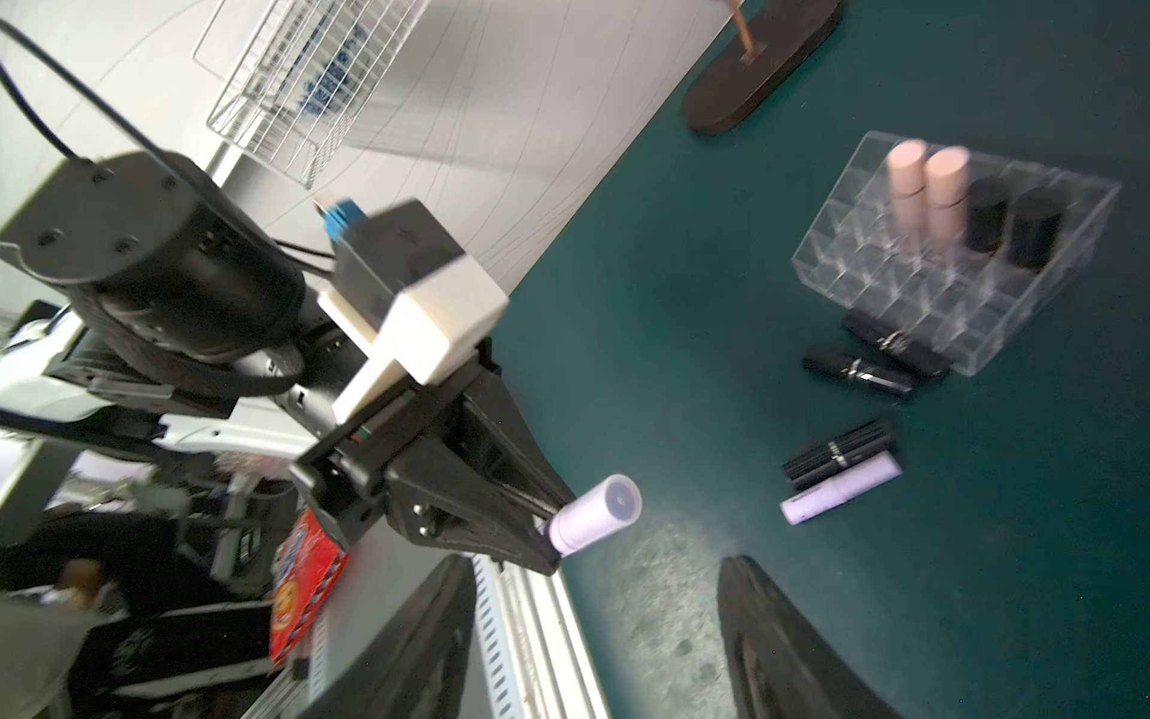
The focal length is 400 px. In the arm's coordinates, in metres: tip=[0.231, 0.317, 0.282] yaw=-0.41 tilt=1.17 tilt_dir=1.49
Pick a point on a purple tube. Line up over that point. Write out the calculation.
Purple tube: at (608, 507)
Where the gripper would land: (832, 623)
Gap right in the picture ~ -0.024 m
Gap up in the picture ~ 0.028 m
Picture right, in the arm's axes = (cos(yaw), sin(yaw)) = (cos(-0.41), sin(-0.41)) = (0.917, -0.399)
Picture up, in the arm's axes = (-sin(yaw), cos(yaw)) = (0.399, 0.917)
Move = gap right * picture right + gap up * picture up = -0.024 * (0.917, -0.399) + 0.028 * (0.399, 0.917) = (-0.011, 0.035) m
Goal = tip + move = (0.231, 0.317) + (-0.011, 0.035) = (0.220, 0.352) m
Distance to move = sqrt((-0.011)**2 + 0.035**2) = 0.037 m
Lined up to begin with (within 0.02 m)? 0.037 >= 0.02, so no
